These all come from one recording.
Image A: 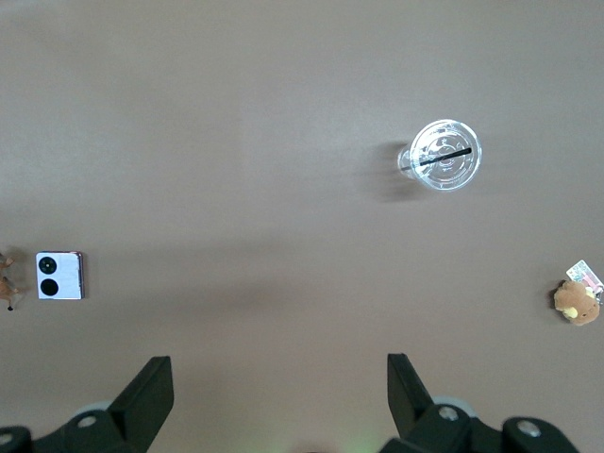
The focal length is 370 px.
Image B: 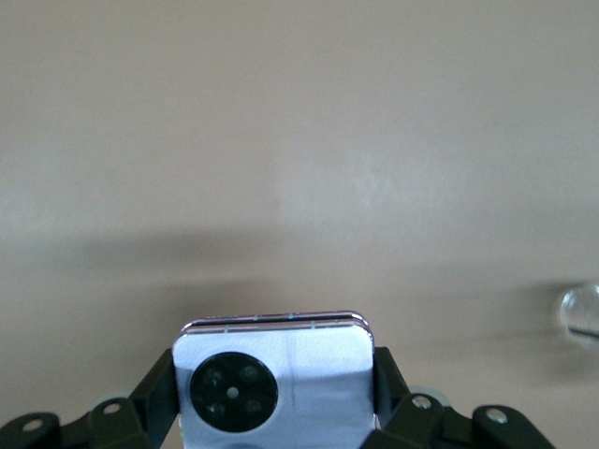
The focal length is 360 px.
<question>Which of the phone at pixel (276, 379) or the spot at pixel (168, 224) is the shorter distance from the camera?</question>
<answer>the phone at pixel (276, 379)</answer>
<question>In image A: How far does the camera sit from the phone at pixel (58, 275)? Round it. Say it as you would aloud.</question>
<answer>sixty-four centimetres</answer>
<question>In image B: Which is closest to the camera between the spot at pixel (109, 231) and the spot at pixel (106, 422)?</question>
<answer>the spot at pixel (106, 422)</answer>
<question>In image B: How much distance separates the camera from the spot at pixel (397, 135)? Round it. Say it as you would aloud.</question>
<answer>thirty-four centimetres</answer>
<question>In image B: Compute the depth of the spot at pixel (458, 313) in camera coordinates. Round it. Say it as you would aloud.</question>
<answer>thirty-four centimetres</answer>
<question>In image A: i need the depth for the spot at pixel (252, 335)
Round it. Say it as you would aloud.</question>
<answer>sixty-seven centimetres</answer>
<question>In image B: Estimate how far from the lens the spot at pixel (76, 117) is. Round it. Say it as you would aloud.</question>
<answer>thirty-two centimetres</answer>
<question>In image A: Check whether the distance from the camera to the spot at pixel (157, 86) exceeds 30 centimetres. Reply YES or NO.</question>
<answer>YES</answer>
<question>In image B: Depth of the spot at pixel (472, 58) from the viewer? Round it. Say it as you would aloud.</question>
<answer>thirty-four centimetres</answer>
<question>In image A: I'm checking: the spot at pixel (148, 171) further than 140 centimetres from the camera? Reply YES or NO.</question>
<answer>NO</answer>
